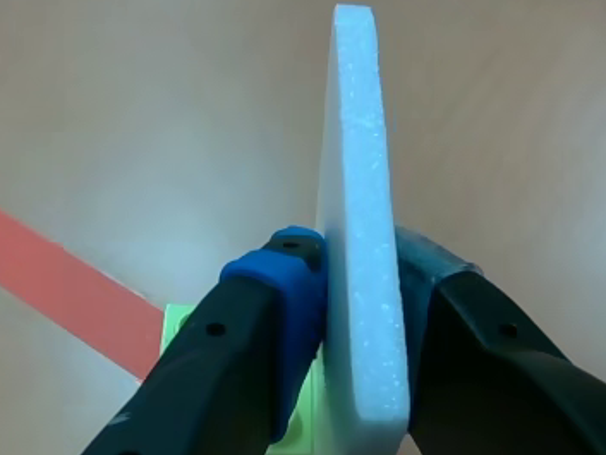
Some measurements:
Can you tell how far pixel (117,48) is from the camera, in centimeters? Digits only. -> 25.5
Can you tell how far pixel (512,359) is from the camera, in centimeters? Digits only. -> 8.4
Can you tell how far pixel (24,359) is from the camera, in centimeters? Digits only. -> 18.5
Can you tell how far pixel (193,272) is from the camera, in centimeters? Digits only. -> 19.9
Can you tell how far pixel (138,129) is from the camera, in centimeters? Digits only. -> 23.2
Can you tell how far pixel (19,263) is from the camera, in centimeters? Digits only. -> 20.3
